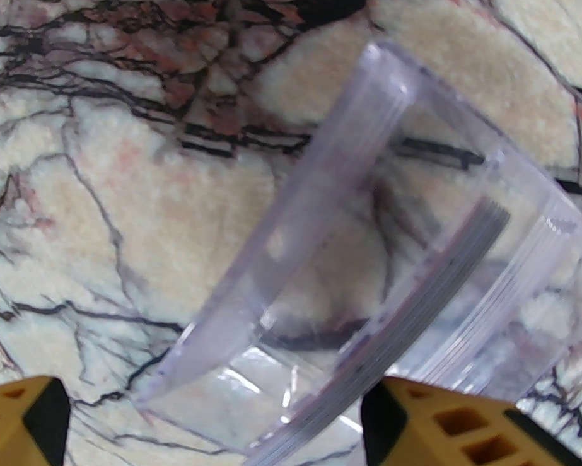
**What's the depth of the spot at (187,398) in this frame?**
Estimated at 17.3cm.

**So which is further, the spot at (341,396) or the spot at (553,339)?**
I think the spot at (553,339).

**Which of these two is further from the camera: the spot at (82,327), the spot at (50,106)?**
The spot at (82,327), I'd say.

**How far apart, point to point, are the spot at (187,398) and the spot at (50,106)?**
Roughly 13.8cm.

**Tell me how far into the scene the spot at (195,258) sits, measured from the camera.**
The depth is 15.3cm.

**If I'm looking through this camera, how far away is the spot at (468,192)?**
I'd say 13.4cm.

